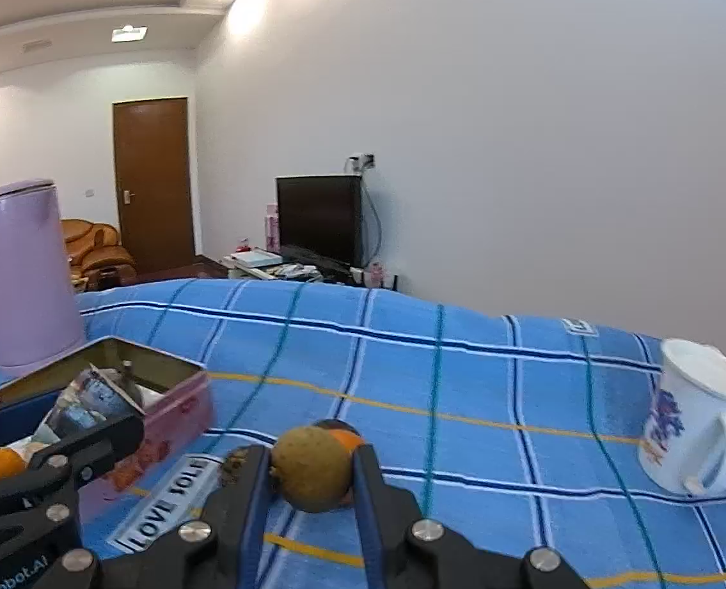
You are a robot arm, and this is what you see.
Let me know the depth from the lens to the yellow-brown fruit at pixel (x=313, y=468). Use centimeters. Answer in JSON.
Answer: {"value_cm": 10.3}
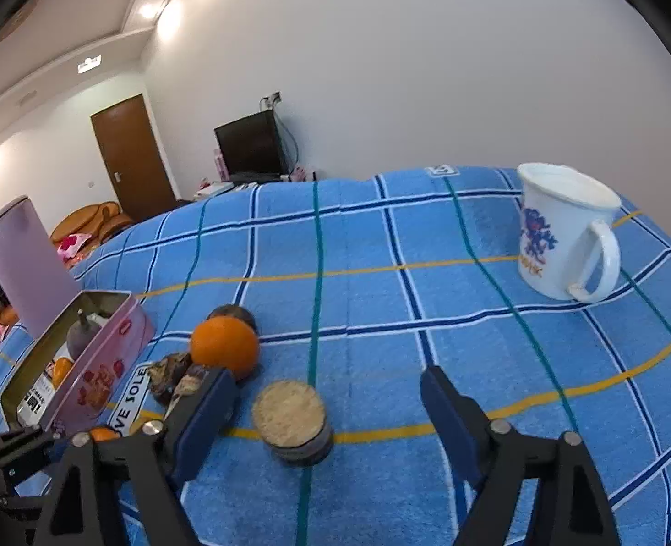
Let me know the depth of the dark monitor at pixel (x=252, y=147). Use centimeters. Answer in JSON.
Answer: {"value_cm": 174.9}
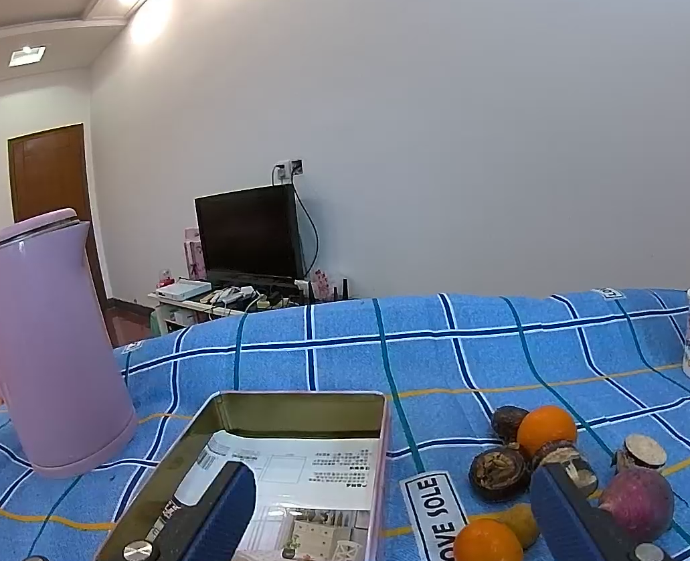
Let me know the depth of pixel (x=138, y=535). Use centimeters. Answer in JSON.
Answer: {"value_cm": 19.5}
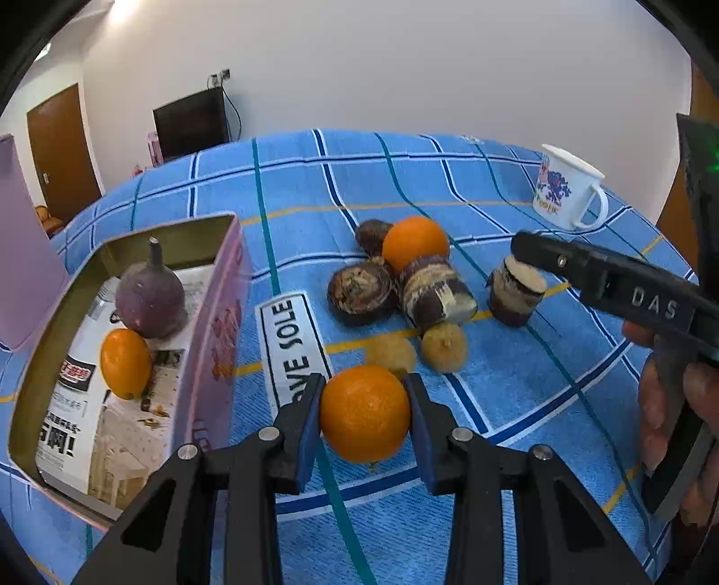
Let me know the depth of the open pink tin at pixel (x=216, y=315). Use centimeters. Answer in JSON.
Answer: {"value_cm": 12.4}
